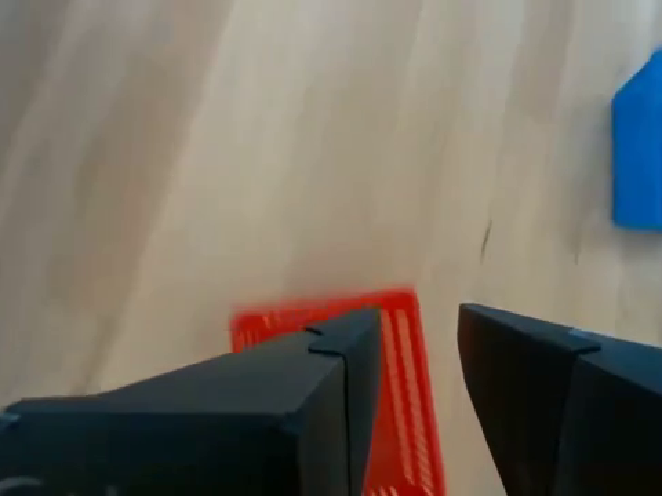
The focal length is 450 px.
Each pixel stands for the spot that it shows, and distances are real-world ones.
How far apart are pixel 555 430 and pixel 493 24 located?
0.418 meters

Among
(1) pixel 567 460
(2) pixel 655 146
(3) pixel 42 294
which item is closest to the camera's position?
(1) pixel 567 460

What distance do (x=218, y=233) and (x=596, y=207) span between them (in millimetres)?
331

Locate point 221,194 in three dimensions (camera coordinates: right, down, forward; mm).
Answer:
(-75, -37, 321)

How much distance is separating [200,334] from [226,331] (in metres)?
0.017

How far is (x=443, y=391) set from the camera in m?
0.334

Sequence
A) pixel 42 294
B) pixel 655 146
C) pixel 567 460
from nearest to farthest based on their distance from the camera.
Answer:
pixel 567 460 < pixel 42 294 < pixel 655 146

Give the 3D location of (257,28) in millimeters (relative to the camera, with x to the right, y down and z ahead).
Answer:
(-55, -167, 345)

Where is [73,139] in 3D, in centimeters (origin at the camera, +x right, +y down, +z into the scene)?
(-16.6, -7.0, 30.7)

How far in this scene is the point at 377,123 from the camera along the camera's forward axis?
1.163 feet

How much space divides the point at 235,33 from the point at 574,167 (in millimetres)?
311

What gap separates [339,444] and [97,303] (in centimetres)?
27.6

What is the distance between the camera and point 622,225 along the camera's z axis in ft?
1.233

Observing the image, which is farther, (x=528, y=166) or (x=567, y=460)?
(x=528, y=166)

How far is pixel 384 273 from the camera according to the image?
1.105 feet

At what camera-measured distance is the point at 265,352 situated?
67 mm

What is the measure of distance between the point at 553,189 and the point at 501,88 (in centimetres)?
10.1

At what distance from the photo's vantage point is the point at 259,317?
30.6cm

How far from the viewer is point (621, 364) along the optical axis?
0.054 m

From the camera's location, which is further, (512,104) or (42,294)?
(512,104)

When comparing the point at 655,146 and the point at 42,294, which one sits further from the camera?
the point at 655,146

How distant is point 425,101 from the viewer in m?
0.366

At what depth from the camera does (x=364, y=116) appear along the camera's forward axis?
13.90 inches
